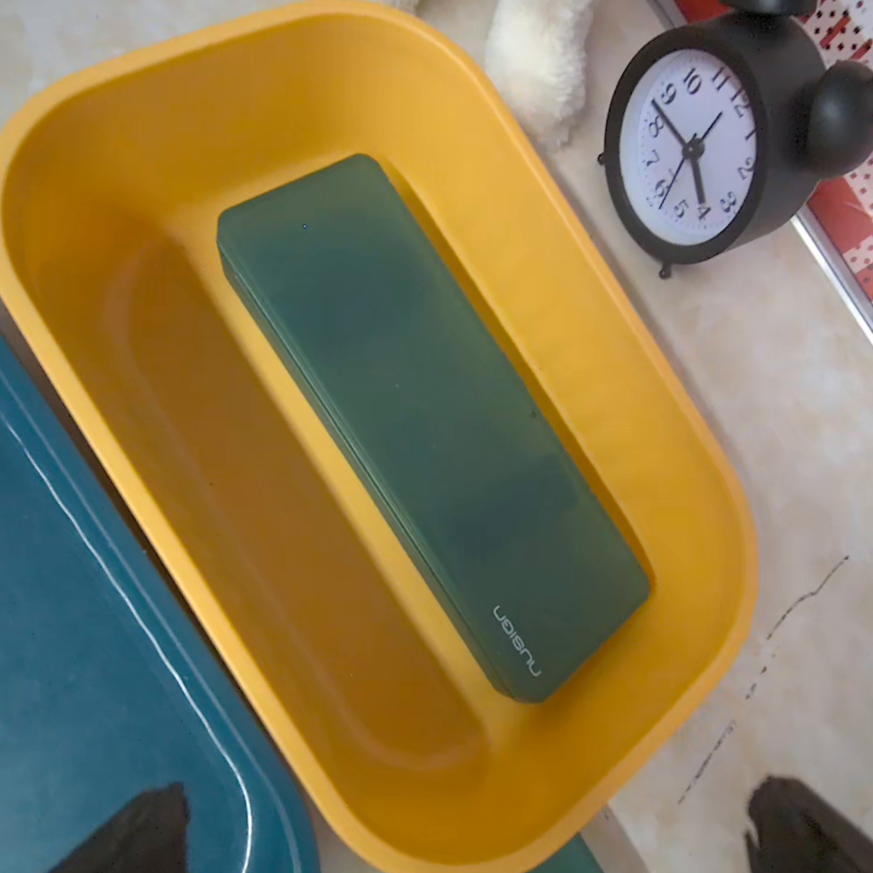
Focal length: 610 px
1. If this photo were rotated 180 degrees, would the alarm clock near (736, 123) end up right of centre?
no
2. Swinging the camera right or left would put the alarm clock closer to the centre of view. Which is it?
right
